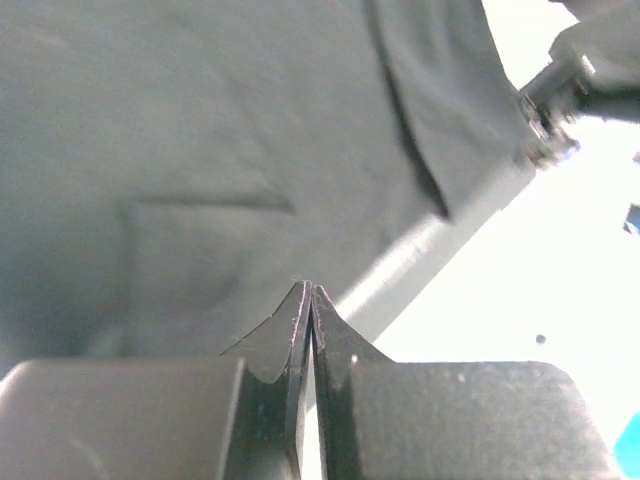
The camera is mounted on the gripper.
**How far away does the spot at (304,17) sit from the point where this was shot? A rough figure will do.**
16 cm

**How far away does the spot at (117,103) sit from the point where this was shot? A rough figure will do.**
13 cm

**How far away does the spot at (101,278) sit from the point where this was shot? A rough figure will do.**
15 cm

